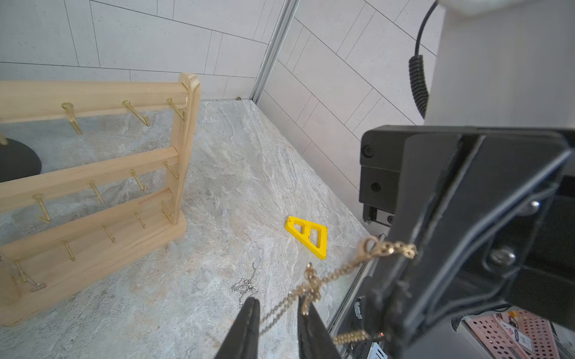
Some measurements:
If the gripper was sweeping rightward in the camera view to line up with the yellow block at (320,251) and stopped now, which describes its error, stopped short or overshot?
stopped short
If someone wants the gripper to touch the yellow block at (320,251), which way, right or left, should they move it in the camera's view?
right
